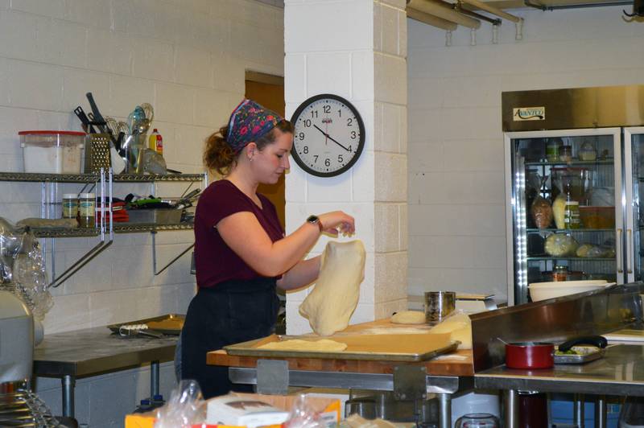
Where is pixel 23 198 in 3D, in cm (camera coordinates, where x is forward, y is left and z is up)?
(407, 141, 7)

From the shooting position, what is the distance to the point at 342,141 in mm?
3520

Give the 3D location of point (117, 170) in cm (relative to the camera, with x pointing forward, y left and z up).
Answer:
(442, 105, 23)

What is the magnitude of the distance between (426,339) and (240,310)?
59cm

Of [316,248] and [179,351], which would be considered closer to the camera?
[179,351]

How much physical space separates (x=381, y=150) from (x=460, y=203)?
8.92 feet

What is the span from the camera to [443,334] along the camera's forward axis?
2.61m

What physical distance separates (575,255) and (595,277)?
0.60 feet

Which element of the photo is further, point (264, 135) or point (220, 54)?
point (220, 54)

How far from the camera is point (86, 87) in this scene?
4.41 m

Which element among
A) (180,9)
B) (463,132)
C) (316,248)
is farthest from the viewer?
(463,132)

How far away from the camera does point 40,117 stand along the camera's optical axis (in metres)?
4.14

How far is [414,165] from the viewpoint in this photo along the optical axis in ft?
20.7

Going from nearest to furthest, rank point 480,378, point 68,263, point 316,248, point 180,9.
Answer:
1. point 480,378
2. point 316,248
3. point 68,263
4. point 180,9

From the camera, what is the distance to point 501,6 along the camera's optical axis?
5.80 metres

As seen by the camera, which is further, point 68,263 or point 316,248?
point 68,263

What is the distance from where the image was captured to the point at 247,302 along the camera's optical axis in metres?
2.70

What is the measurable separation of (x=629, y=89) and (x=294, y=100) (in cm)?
237

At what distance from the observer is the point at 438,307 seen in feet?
10.00

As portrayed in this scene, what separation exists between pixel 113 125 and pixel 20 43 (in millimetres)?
635

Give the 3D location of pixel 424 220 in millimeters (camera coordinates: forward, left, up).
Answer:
(6277, -747, -50)

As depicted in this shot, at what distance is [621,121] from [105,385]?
3.26 m

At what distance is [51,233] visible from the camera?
152 inches
